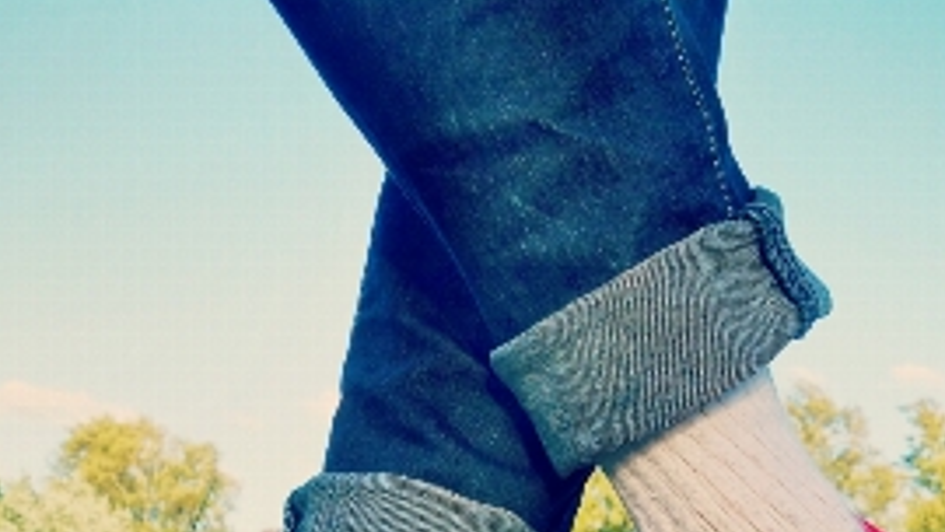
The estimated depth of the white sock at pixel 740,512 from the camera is six hundred eighty-one millimetres.
